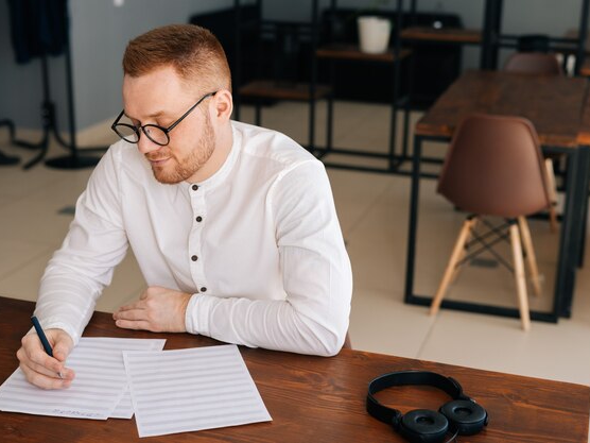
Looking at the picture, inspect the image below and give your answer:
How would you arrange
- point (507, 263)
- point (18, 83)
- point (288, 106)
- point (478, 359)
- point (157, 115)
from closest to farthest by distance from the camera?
point (157, 115), point (478, 359), point (507, 263), point (18, 83), point (288, 106)

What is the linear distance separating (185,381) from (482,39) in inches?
167

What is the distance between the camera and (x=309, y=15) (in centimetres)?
855

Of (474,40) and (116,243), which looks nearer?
(116,243)

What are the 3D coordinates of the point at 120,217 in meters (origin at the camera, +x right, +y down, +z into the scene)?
(-0.40, -0.01, 2.04)

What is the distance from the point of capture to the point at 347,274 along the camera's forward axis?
1.81 meters

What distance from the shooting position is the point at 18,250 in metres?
4.34

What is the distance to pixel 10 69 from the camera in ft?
20.6

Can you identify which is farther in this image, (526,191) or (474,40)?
(474,40)

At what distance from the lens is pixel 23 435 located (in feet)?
4.61

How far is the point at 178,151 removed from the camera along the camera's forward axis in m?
1.80

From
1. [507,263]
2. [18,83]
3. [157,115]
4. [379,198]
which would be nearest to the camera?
[157,115]

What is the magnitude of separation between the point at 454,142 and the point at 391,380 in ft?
6.79

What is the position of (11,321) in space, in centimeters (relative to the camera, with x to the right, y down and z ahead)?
(-58, 20, 180)

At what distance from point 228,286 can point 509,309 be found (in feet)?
6.61

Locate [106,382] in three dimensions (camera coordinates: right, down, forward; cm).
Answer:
(-33, 28, 157)

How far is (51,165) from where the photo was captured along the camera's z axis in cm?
575

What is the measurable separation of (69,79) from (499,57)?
4.18 meters

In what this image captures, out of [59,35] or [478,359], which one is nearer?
[478,359]

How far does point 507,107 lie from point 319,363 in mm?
2515

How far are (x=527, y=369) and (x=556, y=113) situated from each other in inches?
46.4

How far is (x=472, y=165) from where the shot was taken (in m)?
3.48

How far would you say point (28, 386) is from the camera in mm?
1559
